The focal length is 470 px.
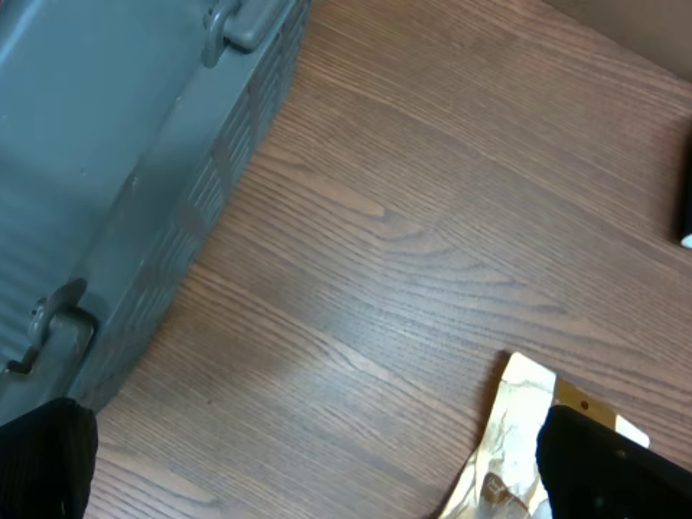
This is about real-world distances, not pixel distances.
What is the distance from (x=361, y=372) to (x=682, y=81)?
418 mm

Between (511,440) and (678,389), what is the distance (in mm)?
175

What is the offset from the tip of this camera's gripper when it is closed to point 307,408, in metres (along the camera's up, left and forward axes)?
(-0.093, 0.026, 0.303)

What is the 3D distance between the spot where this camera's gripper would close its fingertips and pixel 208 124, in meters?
0.175

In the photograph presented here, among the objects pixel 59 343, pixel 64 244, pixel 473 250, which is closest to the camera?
pixel 59 343

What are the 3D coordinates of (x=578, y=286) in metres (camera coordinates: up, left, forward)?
(-0.024, -0.211, 0.439)

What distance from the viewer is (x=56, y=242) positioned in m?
0.375

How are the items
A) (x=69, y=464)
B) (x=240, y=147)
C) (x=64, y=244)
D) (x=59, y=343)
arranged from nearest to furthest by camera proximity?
(x=69, y=464) < (x=59, y=343) < (x=240, y=147) < (x=64, y=244)

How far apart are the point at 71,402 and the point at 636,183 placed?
1.645 ft

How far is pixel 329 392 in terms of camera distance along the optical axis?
402 millimetres

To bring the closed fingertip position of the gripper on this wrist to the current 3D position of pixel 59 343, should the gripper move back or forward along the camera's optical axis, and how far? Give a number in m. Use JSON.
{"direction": "forward", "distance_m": 0.099}

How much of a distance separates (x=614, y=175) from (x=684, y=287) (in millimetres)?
122

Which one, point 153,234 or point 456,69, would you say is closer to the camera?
point 153,234

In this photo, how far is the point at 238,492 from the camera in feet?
1.262

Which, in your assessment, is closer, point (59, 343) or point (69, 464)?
point (69, 464)

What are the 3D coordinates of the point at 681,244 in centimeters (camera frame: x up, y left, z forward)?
(1.4, -31.1, 45.4)

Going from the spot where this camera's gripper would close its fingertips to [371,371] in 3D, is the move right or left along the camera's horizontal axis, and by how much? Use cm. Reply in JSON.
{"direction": "right", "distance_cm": 2.9}

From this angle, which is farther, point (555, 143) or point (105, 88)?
point (555, 143)

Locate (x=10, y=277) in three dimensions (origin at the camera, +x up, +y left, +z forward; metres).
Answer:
(-0.015, 0.277, 0.366)

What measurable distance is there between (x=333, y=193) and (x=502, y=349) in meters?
0.204

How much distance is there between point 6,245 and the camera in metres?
0.368

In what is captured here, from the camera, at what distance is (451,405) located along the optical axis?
1.359ft

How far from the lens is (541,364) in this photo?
42.8 cm

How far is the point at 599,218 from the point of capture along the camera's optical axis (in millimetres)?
448

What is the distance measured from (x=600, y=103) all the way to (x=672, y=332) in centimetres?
22.3

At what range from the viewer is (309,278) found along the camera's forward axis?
40.8 cm

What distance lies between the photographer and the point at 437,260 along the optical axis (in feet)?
1.392
